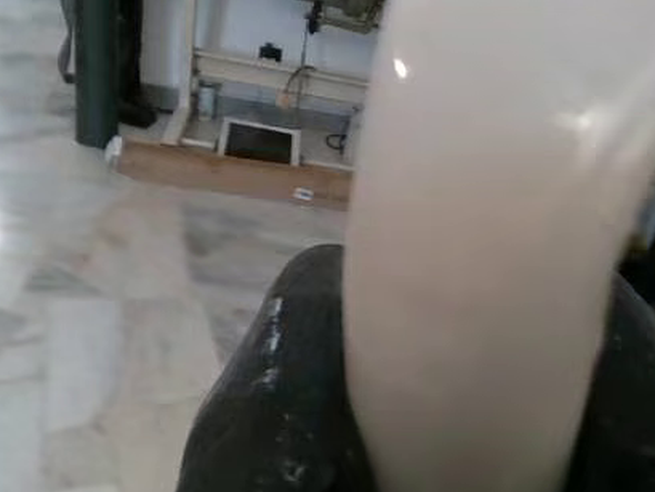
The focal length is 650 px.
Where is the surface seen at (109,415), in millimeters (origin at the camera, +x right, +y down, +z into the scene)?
(-344, 269, 1025)

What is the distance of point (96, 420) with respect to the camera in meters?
1.01

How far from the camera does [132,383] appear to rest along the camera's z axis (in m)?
1.09

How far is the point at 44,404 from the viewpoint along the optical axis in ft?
3.35

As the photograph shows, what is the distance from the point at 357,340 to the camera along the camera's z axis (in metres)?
0.06

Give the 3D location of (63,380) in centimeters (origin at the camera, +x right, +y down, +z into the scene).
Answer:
(-43.4, 22.2, 106.9)

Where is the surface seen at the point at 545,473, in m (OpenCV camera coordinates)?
(0.021, 0.022, 0.060)

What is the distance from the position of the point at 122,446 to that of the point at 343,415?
3.340 ft

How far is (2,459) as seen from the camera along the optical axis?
92.8 centimetres

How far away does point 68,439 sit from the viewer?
97.4 cm

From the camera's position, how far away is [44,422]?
3.261 ft

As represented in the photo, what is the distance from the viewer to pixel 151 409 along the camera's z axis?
105.2cm

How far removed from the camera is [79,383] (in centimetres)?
107.1
